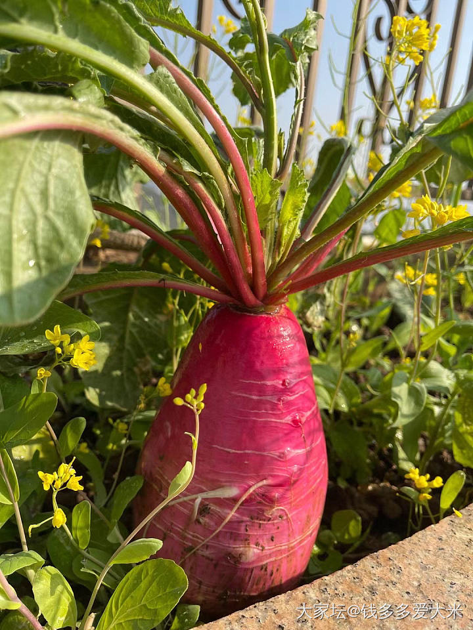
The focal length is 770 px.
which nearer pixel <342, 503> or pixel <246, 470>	pixel <246, 470>
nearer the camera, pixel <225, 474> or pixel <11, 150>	pixel <11, 150>
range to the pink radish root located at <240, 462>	43.0cm
